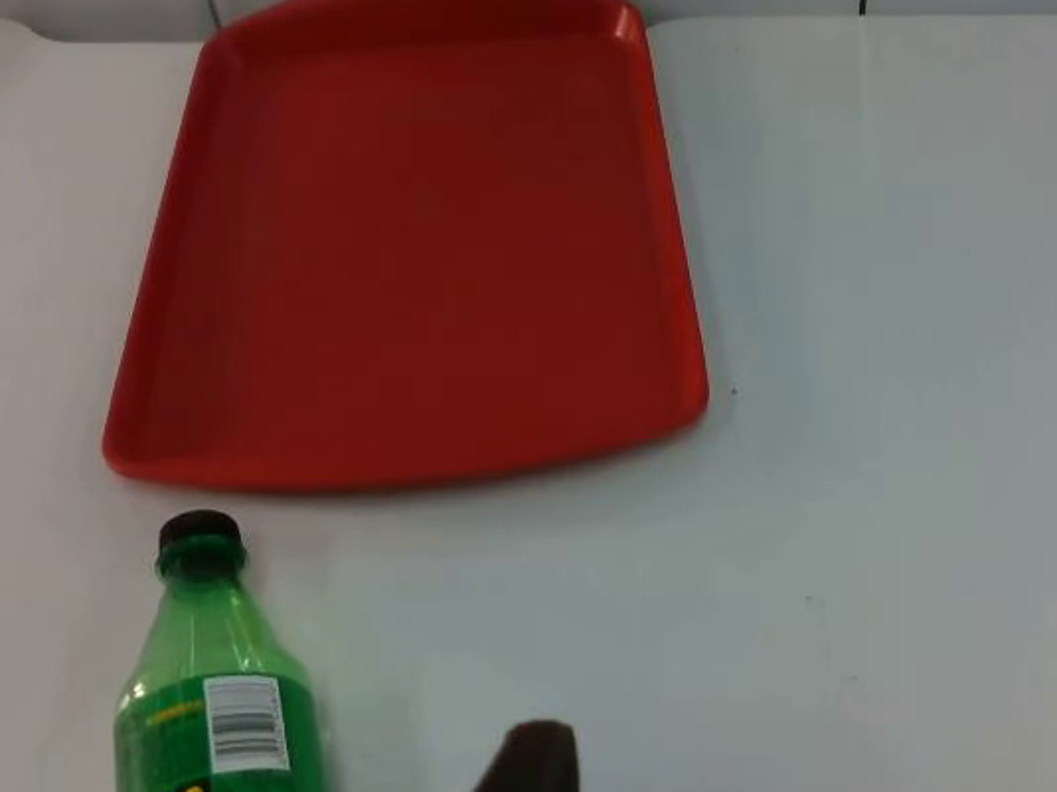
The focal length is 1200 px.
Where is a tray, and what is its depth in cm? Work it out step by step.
Location: (417, 224)
Opposite edges: (147, 263), (675, 197)
Apparent size = √((675 - 147)² + (263 - 197)²) = 532 px
Real size ≈ 26.0 cm
Depth = focal length · real size / apparent size = 1200 · 26.0 / 532 = 58.6 cm
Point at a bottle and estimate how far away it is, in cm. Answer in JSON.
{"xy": [220, 757], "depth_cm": 37.1}
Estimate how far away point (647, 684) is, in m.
0.440
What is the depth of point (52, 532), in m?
0.497
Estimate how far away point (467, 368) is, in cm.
54.6
